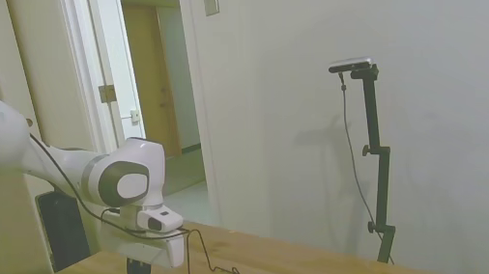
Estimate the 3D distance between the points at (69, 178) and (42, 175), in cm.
4.5
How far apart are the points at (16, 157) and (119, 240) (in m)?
0.33
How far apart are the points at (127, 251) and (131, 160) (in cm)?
21.3
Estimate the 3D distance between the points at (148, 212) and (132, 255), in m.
0.11
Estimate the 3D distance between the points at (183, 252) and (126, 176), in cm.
20.7
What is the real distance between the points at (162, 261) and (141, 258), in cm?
5.3
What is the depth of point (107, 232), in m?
0.82
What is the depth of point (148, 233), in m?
0.76
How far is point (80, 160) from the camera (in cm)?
70.0
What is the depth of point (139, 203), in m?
0.74
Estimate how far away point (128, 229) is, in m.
0.78
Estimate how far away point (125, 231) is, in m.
0.80
